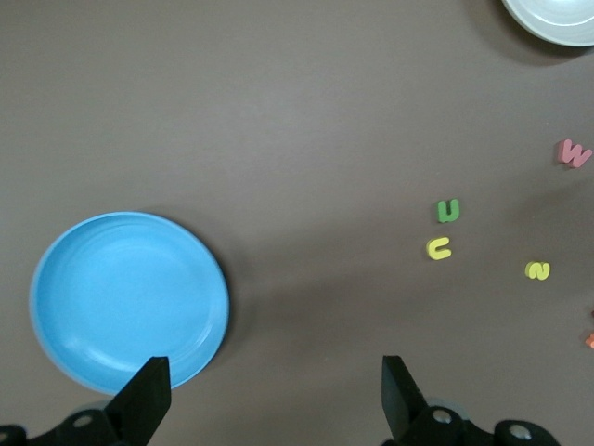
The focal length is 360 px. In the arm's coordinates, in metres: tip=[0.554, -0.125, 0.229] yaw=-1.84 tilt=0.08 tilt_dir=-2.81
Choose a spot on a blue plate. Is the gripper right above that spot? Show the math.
Blue plate: pixel (128, 290)
Going straight down, the gripper lands at: (280, 250)
Offset right in the picture ≈ -0.165 m
Offset up in the picture ≈ -0.036 m
Picture right, in the arm's axes = (cos(yaw), sin(yaw)) = (cos(-1.84), sin(-1.84)) = (-0.266, -0.964)
Picture up, in the arm's axes = (-sin(yaw), cos(yaw)) = (0.964, -0.266)
Move = offset right · picture right + offset up · picture up = -0.165 · (-0.266, -0.964) + (-0.036) · (0.964, -0.266) = (0.009, 0.169) m
New position = tip + move = (0.554, -0.125) + (0.009, 0.169) = (0.563, 0.044) m
Length of the move = √(0.009² + 0.169²) = 0.169 m
Lined up (within 0.02 m)? 0.169 ≥ 0.02, so no
